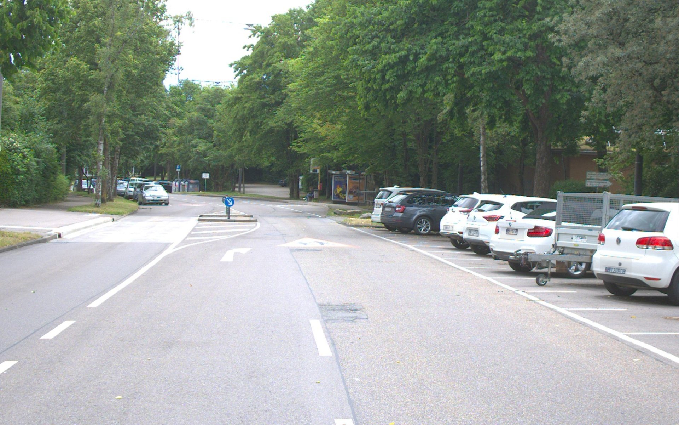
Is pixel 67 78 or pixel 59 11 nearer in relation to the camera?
pixel 59 11

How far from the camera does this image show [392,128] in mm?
59249

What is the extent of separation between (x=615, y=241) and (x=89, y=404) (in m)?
11.3

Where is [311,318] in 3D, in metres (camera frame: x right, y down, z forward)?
(-0.30, 1.29, 14.25)

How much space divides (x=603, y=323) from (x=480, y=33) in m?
24.2

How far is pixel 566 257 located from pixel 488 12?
1876cm

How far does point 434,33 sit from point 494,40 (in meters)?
2.22

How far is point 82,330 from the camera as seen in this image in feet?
41.8

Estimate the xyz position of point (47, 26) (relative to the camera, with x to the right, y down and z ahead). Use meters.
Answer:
(-6.61, -4.12, 27.59)

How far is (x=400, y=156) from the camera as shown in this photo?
225 ft

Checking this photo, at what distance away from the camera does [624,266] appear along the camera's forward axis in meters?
17.6

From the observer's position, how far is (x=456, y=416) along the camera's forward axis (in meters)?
8.15

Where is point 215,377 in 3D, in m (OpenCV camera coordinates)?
(-0.98, 1.35, 9.78)

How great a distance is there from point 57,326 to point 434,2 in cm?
2644

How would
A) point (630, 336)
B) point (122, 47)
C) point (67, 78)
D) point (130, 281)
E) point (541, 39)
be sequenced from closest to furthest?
point (630, 336) < point (130, 281) < point (541, 39) < point (122, 47) < point (67, 78)

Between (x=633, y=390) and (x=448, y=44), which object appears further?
(x=448, y=44)

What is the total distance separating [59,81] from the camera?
60.0 m

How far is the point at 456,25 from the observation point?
126 feet

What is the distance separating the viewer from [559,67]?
36.9 m

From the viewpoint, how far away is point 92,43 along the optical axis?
59926 mm

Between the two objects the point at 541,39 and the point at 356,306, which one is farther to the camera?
the point at 541,39

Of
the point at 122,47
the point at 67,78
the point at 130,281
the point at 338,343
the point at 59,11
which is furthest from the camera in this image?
the point at 67,78

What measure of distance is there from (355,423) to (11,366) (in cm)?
369
